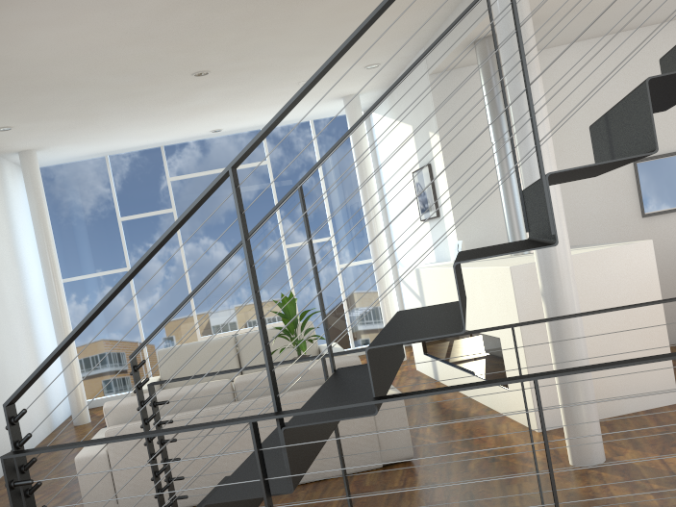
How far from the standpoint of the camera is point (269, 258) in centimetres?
855

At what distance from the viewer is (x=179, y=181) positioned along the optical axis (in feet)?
27.7

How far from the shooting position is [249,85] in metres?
6.40

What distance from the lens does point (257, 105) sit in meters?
7.25

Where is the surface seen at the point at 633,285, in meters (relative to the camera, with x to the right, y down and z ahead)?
(1.48, 0.16, 4.34)

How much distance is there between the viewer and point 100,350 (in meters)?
8.32

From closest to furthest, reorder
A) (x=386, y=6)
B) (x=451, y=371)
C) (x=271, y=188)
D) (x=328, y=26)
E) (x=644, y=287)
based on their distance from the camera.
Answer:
1. (x=386, y=6)
2. (x=644, y=287)
3. (x=328, y=26)
4. (x=451, y=371)
5. (x=271, y=188)

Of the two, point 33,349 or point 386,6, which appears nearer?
point 386,6

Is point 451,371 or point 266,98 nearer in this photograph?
point 451,371

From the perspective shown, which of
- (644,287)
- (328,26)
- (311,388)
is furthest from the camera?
(328,26)

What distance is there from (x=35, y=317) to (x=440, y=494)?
16.2ft

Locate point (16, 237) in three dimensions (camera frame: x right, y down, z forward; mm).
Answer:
(-2781, -143, 7307)

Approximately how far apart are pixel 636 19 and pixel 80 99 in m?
3.72

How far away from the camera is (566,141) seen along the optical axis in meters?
6.13

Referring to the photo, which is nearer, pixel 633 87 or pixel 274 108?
pixel 633 87

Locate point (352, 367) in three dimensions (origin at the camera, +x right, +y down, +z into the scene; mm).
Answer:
(50, 400, 2987)

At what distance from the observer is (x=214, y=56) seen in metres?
5.36

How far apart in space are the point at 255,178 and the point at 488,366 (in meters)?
4.22

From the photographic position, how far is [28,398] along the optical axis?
21.7ft

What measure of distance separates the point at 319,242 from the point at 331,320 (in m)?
0.80

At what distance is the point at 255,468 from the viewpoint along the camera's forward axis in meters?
2.43

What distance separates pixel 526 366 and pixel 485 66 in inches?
80.3

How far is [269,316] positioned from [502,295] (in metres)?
4.38
